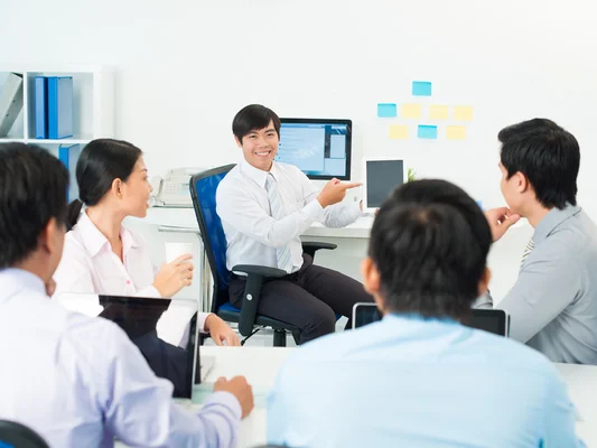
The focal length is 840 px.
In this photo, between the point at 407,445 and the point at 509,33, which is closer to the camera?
the point at 407,445

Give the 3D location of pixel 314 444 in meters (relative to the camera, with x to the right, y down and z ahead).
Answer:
(0.02, 0.29, 1.12)

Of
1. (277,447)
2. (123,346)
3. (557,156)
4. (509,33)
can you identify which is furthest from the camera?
(509,33)

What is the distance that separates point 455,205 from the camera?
1.13m

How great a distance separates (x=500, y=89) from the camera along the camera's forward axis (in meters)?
4.34

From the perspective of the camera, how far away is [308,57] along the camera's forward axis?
4403mm

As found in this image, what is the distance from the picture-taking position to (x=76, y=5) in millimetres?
4494

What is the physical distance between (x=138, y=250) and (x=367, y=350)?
1.40 metres

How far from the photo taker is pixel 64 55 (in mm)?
4536

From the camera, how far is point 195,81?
4.49 m

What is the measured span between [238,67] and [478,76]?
1.26 m

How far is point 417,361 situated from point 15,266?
605 mm

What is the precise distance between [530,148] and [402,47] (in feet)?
7.53

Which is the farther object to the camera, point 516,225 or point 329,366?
point 516,225

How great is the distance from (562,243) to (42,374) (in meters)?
1.39

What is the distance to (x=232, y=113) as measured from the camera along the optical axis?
177 inches

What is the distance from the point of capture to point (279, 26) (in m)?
4.40

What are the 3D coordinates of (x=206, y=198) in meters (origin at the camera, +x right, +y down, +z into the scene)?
(-0.36, -0.10, 3.30)

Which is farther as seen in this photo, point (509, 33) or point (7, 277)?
point (509, 33)

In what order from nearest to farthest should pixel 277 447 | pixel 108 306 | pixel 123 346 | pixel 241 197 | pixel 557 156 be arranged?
pixel 277 447 → pixel 123 346 → pixel 108 306 → pixel 557 156 → pixel 241 197

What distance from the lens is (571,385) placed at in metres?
1.93

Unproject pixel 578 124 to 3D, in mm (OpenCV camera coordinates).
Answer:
(1439, -509, 4313)

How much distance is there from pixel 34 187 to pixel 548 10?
3618 millimetres
